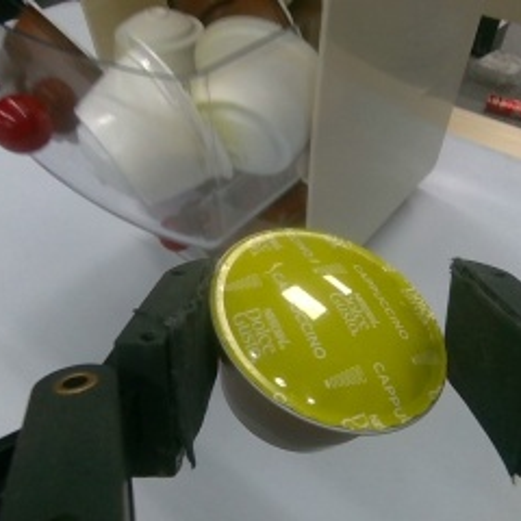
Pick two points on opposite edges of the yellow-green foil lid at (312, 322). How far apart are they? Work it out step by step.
Real size ≈ 5.0 cm
Edge pixels: (216, 274), (441, 387)
Apparent size = √((441 − 216)² + (387 − 274)²) = 252 px
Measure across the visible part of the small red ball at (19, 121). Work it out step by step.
Real size ≈ 1.6 cm
Edge pixels: (19, 94), (19, 150)
Apparent size = 150 − 94 = 56 px
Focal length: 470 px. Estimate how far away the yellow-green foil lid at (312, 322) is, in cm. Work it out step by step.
Depth = focal length × real size ÷ apparent size = 470 × 5.0 ÷ 252 = 9.3 cm
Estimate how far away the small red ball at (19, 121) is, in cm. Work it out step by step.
Depth = focal length × real size ÷ apparent size = 470 × 1.6 ÷ 56 = 13.4 cm
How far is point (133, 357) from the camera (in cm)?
6.9
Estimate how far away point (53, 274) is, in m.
0.28
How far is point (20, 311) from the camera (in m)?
0.26
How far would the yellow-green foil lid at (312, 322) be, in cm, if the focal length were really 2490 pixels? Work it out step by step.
Depth = focal length × real size ÷ apparent size = 2490 × 5.0 ÷ 252 = 49.4 cm
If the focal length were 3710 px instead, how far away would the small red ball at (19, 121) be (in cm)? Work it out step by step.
Depth = focal length × real size ÷ apparent size = 3710 × 1.6 ÷ 56 = 106.0 cm
